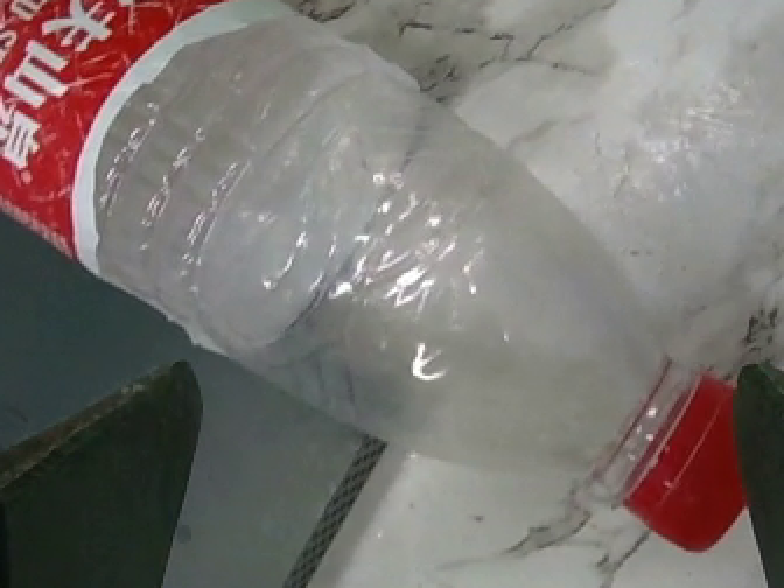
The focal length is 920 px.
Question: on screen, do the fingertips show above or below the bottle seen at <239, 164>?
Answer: Below

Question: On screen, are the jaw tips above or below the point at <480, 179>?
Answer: Below

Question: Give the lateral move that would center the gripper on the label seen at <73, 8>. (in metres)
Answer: Left by 0.077 metres

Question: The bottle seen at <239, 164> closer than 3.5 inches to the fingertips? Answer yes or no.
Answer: Yes

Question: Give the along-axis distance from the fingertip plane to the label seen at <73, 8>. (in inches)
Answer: 2.9 inches

